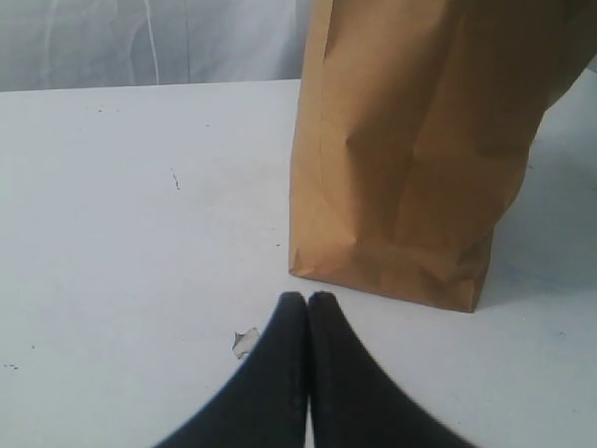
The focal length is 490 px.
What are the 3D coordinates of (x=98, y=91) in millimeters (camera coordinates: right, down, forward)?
(-277, -184, 682)

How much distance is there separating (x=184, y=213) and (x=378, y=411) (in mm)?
390

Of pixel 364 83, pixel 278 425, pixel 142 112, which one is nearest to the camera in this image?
pixel 278 425

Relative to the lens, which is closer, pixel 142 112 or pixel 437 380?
pixel 437 380

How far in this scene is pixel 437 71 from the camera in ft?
0.851

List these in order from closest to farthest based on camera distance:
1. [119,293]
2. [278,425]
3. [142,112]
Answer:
[278,425] < [119,293] < [142,112]

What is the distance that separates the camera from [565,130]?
695 mm

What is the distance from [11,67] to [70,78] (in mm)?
74

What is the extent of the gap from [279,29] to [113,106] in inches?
11.17

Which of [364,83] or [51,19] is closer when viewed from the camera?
[364,83]

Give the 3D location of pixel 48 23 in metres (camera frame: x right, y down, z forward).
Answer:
(-0.335, -0.269, 0.656)

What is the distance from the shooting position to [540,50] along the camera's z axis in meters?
0.252

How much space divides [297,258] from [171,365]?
117 mm

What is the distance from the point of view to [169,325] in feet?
1.087

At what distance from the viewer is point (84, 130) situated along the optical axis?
57.2 centimetres

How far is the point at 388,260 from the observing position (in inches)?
13.54

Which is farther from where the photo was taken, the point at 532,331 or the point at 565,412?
the point at 532,331

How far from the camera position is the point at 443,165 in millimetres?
295

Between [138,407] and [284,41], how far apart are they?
62.6cm

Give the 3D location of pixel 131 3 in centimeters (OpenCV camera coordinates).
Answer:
(-23.1, -30.5, 67.4)

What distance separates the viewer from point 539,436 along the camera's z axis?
285 millimetres

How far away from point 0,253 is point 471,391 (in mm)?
345

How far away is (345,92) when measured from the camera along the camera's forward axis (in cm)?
27.6
